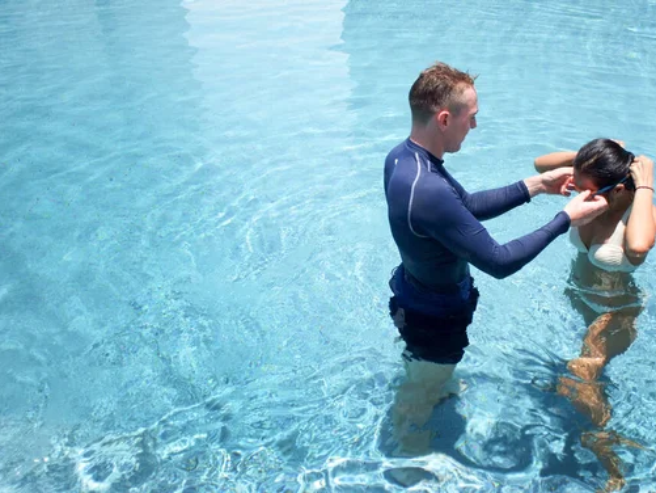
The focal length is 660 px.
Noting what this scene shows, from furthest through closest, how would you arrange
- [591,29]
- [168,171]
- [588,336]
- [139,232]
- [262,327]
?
[591,29]
[168,171]
[139,232]
[262,327]
[588,336]

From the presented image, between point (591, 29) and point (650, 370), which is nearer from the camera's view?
point (650, 370)

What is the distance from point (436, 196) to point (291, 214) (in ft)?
10.1

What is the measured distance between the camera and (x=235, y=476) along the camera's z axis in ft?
10.9

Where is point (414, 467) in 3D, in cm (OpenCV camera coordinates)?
(43, 111, 332)

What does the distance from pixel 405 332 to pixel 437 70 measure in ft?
4.08

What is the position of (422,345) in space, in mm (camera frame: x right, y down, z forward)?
(455, 477, 3186)

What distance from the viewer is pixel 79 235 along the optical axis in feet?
17.8

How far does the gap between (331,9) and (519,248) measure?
9.75 meters

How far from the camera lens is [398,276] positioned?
328cm

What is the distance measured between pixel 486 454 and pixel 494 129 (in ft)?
14.7

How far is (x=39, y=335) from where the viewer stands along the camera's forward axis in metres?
4.35

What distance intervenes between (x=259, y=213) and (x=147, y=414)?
7.66 ft

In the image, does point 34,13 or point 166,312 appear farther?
point 34,13

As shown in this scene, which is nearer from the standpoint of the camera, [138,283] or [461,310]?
[461,310]

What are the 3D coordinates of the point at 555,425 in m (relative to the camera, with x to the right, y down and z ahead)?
(1.20, 0.94, 3.49)

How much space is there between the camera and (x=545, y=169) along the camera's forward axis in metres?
3.67

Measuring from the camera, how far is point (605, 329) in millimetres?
3441

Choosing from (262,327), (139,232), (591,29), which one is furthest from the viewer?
(591,29)

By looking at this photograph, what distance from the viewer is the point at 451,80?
2725mm

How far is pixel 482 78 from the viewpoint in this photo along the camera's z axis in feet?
27.9

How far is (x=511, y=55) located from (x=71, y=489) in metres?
8.06

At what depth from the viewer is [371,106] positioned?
25.2 feet
